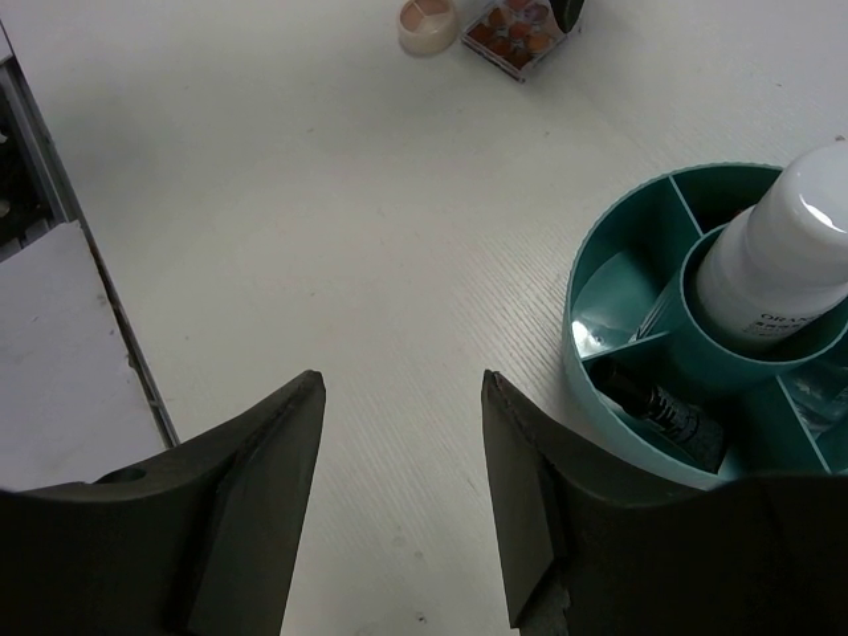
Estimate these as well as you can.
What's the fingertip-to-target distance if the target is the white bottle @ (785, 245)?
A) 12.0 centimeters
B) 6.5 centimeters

A)

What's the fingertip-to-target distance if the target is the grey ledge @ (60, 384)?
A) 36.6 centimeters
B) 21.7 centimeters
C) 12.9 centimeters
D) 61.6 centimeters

A)

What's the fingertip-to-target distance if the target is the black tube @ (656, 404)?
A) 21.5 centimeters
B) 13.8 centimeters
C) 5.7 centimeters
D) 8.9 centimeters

B)

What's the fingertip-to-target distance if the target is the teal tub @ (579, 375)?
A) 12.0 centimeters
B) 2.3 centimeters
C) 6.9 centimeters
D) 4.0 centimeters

A)

